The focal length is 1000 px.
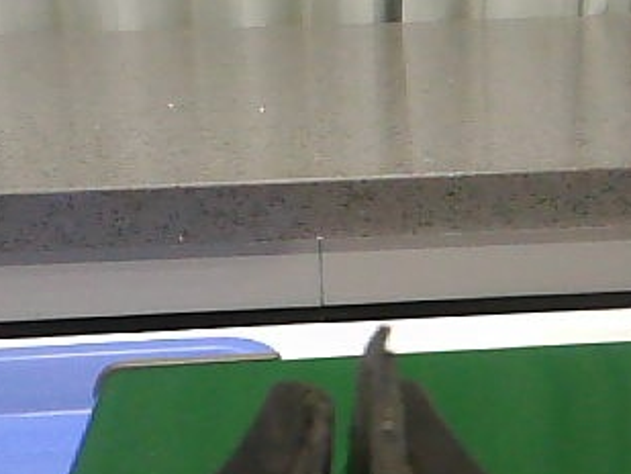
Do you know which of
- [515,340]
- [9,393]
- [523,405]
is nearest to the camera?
[523,405]

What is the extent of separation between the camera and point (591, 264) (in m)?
0.629

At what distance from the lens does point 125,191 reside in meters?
0.598

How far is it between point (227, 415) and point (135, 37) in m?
0.773

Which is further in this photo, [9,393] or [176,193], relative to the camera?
[176,193]

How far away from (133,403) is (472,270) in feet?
0.915

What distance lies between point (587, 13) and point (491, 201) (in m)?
0.644

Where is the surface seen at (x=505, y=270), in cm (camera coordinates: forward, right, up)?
(62.9, 12.0, -2.1)

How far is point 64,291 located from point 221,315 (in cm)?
9.8

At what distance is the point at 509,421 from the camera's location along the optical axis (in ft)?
1.268

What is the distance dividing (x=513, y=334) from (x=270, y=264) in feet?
0.510

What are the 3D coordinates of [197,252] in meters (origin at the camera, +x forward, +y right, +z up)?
(0.617, -0.073, -0.009)

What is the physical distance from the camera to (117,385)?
429mm

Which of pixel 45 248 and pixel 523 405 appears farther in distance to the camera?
pixel 45 248

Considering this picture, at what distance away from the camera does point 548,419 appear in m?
0.386

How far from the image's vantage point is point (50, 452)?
0.500 metres

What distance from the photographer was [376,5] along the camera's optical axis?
114.6 cm

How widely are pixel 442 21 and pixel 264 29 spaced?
21.0 cm

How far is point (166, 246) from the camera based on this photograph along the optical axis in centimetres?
61.3

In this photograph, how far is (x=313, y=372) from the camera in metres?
0.433

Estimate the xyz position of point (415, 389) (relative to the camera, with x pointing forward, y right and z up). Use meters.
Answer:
(0.111, 0.011, -0.017)

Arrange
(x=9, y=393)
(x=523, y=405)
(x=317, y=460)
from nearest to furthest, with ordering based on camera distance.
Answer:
(x=317, y=460) → (x=523, y=405) → (x=9, y=393)

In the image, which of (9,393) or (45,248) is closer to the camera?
(9,393)
